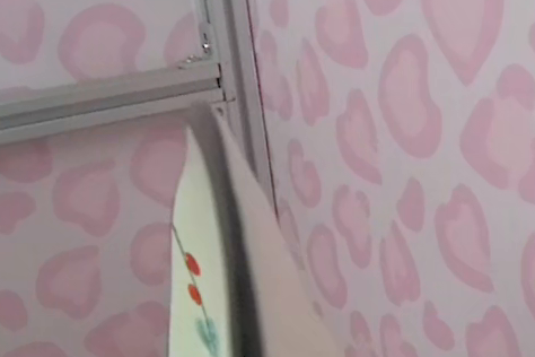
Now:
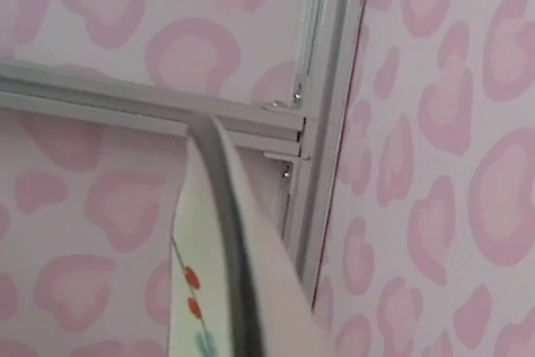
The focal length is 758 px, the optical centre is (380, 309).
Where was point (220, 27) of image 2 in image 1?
[117, 6]
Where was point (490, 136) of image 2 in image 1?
[383, 46]
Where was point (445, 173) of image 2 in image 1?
[355, 85]
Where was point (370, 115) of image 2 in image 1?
[276, 44]
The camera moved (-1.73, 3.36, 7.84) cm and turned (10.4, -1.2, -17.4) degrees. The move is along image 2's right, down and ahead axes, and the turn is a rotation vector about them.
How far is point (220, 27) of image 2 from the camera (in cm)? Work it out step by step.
In image 1: (117, 6)
Lens distortion: small, but non-square pixels can throw off triangulation
Depth ≈ 58.9 cm
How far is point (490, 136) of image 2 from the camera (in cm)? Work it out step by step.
In image 1: (383, 46)
Lens distortion: small, but non-square pixels can throw off triangulation
Depth ≈ 44.8 cm
